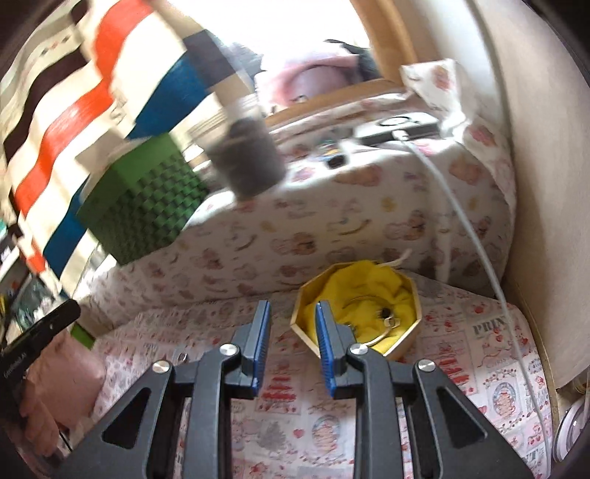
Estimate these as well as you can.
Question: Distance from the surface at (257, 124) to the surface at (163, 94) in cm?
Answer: They're about 14.4 centimeters apart.

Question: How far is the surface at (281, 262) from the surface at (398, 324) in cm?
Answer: ~16.1 centimeters

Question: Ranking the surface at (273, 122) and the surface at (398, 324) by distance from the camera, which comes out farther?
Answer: The surface at (273, 122) is more distant.

